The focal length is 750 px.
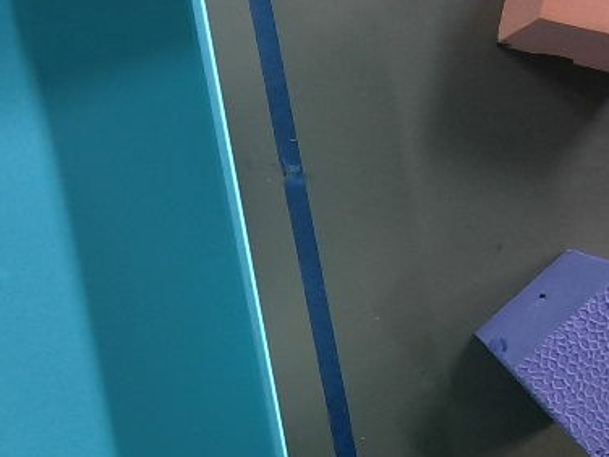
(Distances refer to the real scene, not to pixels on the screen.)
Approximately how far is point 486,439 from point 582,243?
4.06 inches

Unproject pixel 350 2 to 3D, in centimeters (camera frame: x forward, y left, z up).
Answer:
(34.1, -2.1, 10.2)

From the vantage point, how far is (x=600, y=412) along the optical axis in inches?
11.92

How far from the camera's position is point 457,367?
1.178 ft

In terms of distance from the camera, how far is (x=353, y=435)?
1.180ft

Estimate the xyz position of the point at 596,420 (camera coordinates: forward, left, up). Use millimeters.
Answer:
(303, -116, -76)

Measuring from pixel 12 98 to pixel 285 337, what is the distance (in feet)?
0.546

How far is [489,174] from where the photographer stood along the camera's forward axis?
13.84 inches

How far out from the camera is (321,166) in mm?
347

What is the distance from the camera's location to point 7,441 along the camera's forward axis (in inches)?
13.81

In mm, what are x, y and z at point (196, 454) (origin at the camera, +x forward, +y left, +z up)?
(356, 51, -107)

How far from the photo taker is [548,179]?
13.90 inches

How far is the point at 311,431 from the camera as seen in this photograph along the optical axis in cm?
35.8

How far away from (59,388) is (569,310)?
22.9 cm

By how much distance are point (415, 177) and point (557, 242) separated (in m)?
0.074

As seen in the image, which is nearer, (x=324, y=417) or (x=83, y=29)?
(x=83, y=29)

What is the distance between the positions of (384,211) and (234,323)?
87mm

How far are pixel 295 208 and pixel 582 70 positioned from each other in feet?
0.475

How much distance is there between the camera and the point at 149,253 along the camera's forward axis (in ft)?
1.137
